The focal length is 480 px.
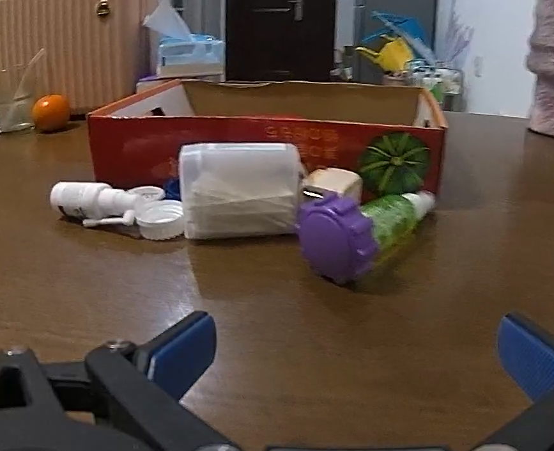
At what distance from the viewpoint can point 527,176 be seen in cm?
45.8

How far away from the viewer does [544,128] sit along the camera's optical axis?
62.8 centimetres

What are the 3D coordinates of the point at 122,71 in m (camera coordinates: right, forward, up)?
(-0.251, 0.697, 0.235)

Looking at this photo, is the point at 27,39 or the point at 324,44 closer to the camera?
the point at 27,39

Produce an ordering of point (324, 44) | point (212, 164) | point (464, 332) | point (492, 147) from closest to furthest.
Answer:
point (464, 332) < point (212, 164) < point (492, 147) < point (324, 44)

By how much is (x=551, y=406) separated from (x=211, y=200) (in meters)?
0.279

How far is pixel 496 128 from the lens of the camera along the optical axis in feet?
2.142

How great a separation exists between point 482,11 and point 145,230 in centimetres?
193.4

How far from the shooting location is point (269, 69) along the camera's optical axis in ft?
15.735

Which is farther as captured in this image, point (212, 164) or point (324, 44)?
point (324, 44)

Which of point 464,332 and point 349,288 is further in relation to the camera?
point 349,288

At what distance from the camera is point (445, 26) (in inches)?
98.30

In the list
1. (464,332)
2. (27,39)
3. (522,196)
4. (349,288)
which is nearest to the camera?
(464,332)

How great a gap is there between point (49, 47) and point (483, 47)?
168.8 centimetres

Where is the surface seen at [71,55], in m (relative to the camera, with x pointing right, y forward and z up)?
(-0.345, 0.690, 0.267)

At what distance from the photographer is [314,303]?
0.882 feet

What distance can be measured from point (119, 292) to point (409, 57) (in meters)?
2.605

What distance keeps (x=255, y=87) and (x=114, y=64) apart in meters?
0.263

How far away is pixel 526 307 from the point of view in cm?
25.1

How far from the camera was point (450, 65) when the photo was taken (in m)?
2.378

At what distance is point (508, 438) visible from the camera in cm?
5.8

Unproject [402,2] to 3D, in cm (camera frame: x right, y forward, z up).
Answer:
(79.2, 282.0, 147.4)

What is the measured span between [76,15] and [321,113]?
1.434 ft
